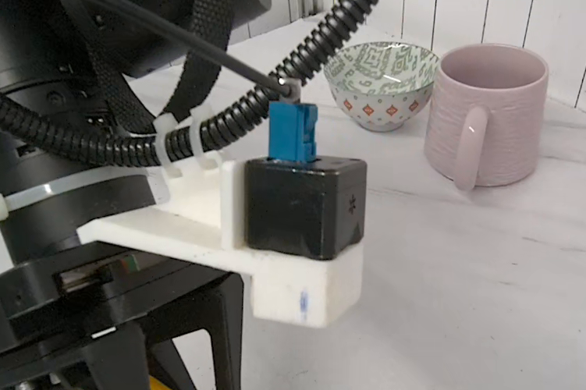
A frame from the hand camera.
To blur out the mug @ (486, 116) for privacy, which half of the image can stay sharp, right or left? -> left
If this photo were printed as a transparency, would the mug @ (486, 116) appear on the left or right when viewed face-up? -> right
